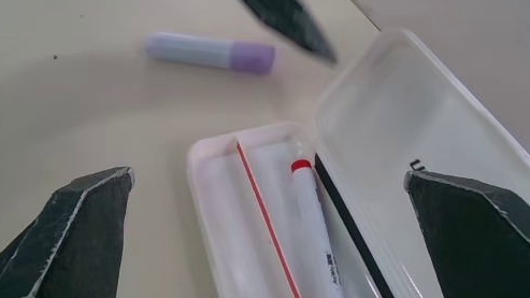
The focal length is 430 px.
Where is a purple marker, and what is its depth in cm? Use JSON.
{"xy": [248, 57], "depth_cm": 34.9}
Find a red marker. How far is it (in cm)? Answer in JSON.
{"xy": [330, 294], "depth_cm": 22.3}
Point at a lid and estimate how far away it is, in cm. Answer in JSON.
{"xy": [397, 114], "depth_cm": 24.7}
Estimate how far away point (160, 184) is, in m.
0.285
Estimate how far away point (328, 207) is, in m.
0.264
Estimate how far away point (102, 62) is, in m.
0.370
